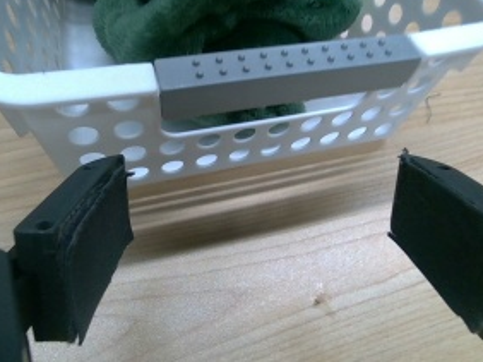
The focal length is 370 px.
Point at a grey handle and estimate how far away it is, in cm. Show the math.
Pixel: (288, 74)
Edge pixels: (286, 45), (293, 101)
Size in the image = sqrt((293 - 286)^2 + (101 - 45)^2) = 56 px
Real size ≈ 1.6 cm
Distance = focal length * real size / size in the image = 370 * 1.6 / 56 = 10.6 cm
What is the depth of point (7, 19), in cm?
12.2
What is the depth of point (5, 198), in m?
0.155
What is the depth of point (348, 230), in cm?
16.0
